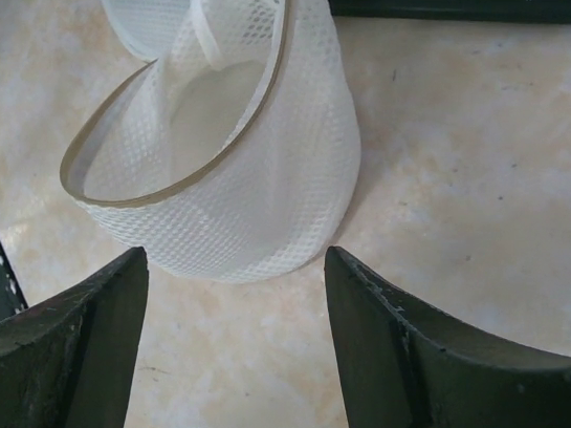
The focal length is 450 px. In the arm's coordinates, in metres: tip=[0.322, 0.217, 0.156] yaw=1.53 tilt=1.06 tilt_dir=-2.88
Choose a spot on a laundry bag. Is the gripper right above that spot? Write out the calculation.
Laundry bag: at (210, 168)
Where the gripper would land: (350, 250)
Offset right in the picture ~ -0.016 m
Offset up in the picture ~ 0.031 m
Picture right, in the arm's axes = (cos(yaw), sin(yaw)) = (cos(1.53), sin(1.53)) = (0.041, 0.999)
Picture up, in the arm's axes = (-sin(yaw), cos(yaw)) = (-0.999, 0.041)
Move = offset right * picture right + offset up * picture up = -0.016 * (0.041, 0.999) + 0.031 * (-0.999, 0.041) = (-0.032, -0.015) m
Goal = tip + move = (0.322, 0.217) + (-0.032, -0.015) = (0.290, 0.202) m
Distance to move = sqrt((-0.032)**2 + (-0.015)**2) = 0.035 m
Lined up (within 0.02 m)? 0.035 >= 0.02, so no
